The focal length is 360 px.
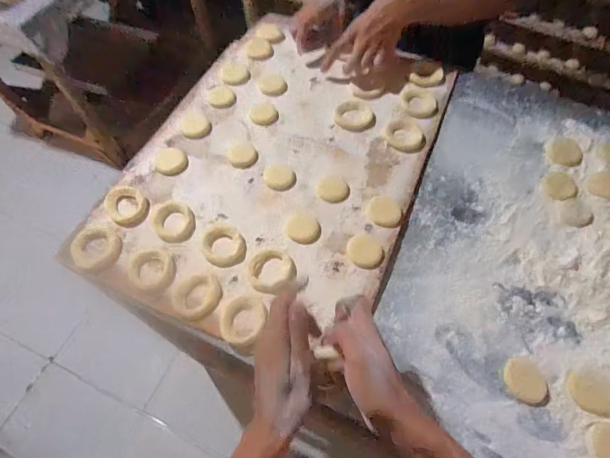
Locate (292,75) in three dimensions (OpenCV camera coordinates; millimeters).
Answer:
(-23, -281, 662)

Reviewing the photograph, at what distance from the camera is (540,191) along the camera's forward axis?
55.1 centimetres

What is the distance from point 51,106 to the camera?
1.837 meters

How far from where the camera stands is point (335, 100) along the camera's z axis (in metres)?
0.637

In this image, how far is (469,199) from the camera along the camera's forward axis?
0.549 meters

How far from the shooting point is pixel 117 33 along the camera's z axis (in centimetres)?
152.5

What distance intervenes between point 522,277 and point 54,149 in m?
2.445

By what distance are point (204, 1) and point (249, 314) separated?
5.784 feet

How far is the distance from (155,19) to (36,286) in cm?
128.4

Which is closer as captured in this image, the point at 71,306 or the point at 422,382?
the point at 422,382

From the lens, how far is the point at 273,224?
520 mm

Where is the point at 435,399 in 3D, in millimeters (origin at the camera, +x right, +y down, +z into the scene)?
(148, 192, 408)

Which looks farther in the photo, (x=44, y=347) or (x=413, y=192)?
(x=44, y=347)

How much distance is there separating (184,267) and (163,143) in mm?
230

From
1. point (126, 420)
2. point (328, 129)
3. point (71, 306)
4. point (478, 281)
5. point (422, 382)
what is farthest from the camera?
point (71, 306)

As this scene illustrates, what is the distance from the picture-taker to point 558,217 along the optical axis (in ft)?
1.735

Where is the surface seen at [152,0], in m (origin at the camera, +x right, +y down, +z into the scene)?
(-0.663, -0.992, 1.572)

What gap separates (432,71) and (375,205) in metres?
0.321

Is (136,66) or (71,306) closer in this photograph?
(71,306)

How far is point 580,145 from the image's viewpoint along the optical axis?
1.944 feet

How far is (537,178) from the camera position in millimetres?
562

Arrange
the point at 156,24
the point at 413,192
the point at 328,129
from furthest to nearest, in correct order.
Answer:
the point at 156,24 → the point at 328,129 → the point at 413,192

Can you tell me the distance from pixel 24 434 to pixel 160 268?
1286mm
